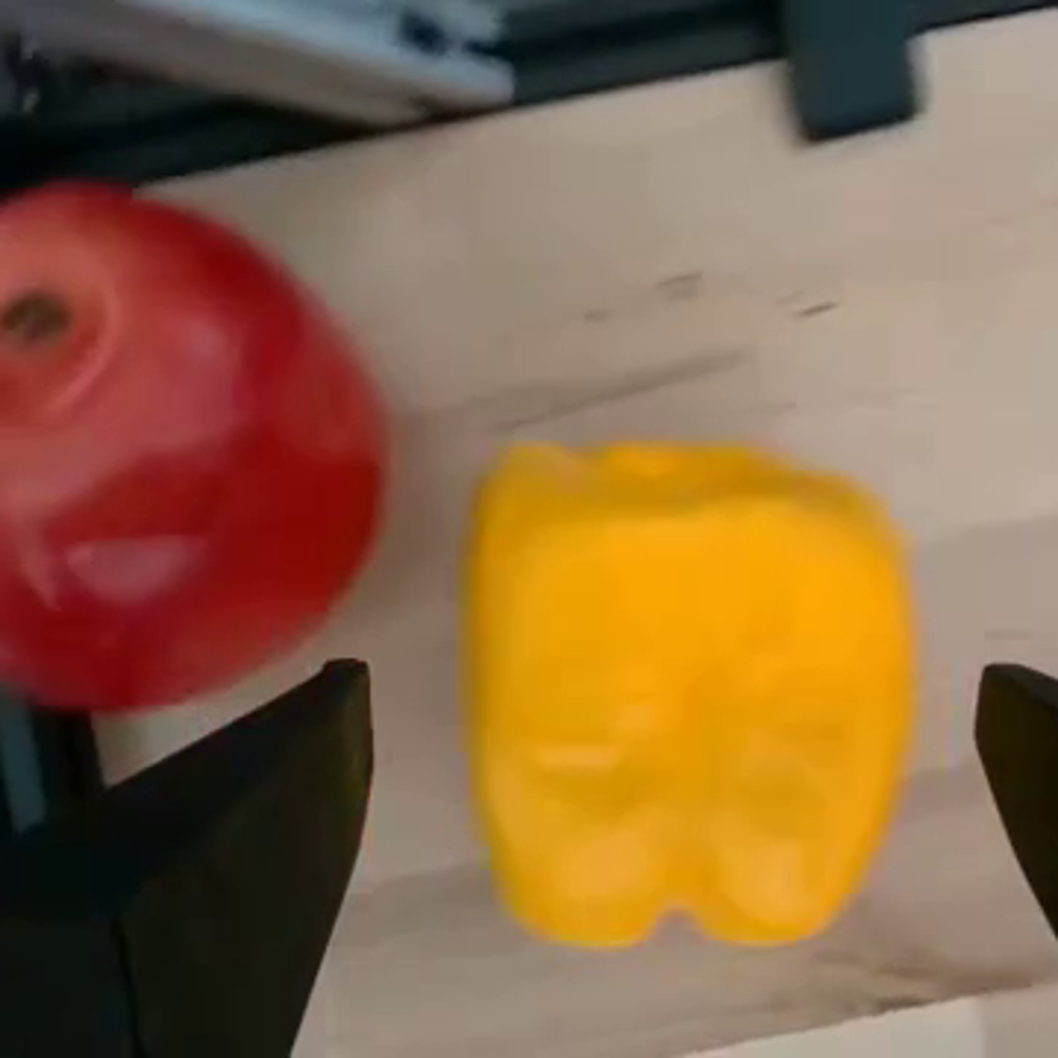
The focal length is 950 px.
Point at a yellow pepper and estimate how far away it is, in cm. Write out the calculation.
Pixel: (683, 692)
Edges: (462, 693), (915, 693)
Size in the image = 915 − 462 = 453 px
True size ≈ 6.7 cm
Depth = focal length × true size ÷ size in the image = 950 × 6.7 ÷ 453 = 14.1 cm
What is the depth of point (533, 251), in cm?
19.8
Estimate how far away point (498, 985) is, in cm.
19.3
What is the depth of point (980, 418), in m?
0.197
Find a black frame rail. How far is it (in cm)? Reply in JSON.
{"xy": [24, 121], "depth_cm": 20.0}
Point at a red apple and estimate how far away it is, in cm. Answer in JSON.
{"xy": [95, 442], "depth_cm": 13.0}
